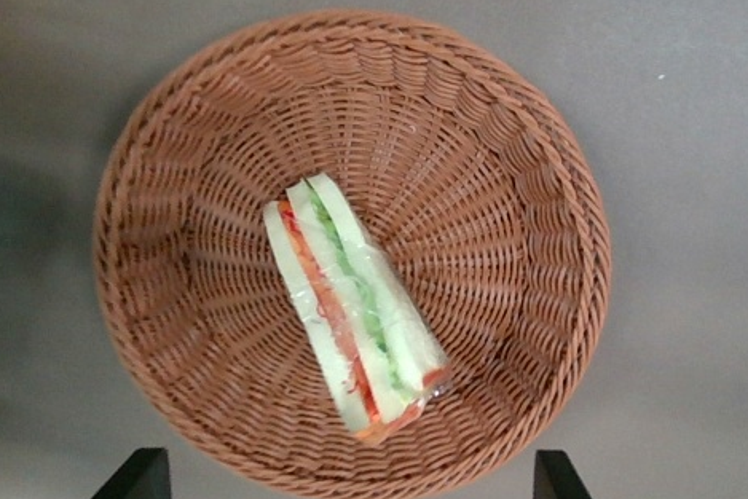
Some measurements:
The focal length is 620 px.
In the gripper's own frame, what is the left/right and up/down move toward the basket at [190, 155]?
Left by 11.2 centimeters and up by 7.9 centimeters.
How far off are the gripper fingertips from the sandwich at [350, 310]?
15.2 centimeters.
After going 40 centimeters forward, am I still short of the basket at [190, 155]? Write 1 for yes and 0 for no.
0
